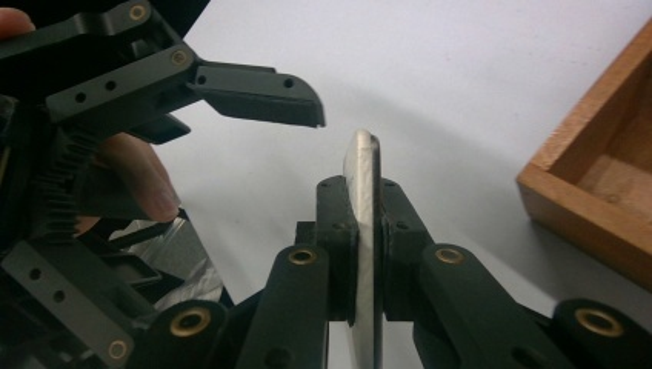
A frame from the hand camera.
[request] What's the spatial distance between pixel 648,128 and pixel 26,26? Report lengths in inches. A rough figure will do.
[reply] 9
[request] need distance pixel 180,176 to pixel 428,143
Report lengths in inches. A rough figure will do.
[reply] 10
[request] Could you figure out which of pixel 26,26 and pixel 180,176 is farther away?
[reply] pixel 180,176
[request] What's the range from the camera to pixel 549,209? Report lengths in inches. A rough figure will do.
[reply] 5
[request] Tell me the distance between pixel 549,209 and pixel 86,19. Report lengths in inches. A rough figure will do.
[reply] 6
